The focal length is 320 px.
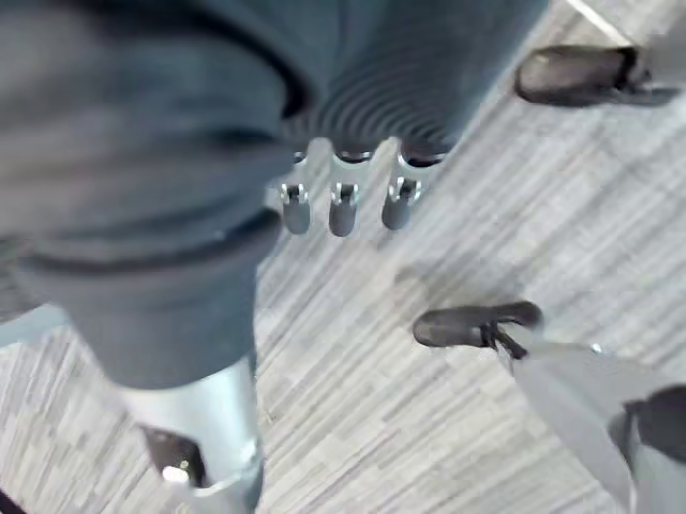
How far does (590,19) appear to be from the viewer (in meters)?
0.40

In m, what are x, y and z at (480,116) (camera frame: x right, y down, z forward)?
(0.211, -0.222, 0.463)

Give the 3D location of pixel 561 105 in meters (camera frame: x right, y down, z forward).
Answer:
(0.307, -0.224, 0.432)

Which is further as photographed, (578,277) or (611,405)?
(578,277)

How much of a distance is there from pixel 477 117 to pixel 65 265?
53.4cm

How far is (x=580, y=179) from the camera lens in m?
0.45

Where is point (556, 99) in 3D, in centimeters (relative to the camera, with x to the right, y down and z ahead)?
(29.6, -22.9, 42.6)

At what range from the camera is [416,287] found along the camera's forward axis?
55.2 cm

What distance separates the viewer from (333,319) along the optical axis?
60.5cm

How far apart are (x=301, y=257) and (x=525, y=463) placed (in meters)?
0.56

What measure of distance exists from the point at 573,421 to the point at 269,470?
679 millimetres

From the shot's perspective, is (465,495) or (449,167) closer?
(449,167)

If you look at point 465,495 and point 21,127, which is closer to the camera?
point 21,127

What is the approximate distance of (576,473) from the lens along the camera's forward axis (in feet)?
1.87

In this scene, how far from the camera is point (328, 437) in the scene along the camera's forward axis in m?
0.68

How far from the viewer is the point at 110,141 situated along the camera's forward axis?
32 millimetres

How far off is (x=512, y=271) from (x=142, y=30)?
1.848ft

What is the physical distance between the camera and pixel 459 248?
1.699ft

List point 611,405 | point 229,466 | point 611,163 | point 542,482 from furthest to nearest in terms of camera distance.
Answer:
1. point 542,482
2. point 611,163
3. point 611,405
4. point 229,466

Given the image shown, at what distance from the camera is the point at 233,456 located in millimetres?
61

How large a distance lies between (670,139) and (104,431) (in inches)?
50.98

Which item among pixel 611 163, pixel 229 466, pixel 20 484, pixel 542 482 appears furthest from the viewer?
pixel 20 484

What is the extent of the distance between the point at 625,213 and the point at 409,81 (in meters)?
0.56
